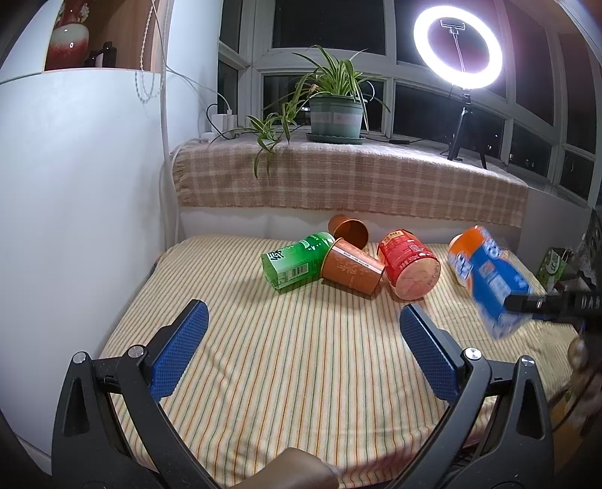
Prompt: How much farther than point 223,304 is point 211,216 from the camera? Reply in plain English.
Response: Point 211,216 sits deeper in the scene than point 223,304, by 0.188 m.

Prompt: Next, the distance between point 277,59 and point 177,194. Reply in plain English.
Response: The actual distance between point 277,59 and point 177,194 is close to 0.889 m.

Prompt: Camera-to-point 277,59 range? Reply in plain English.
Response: Seen from the camera, point 277,59 lies at a depth of 0.881 m.

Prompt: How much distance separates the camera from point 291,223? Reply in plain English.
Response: Seen from the camera, point 291,223 lies at a depth of 0.502 m.

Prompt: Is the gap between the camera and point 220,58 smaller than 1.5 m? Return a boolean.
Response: true

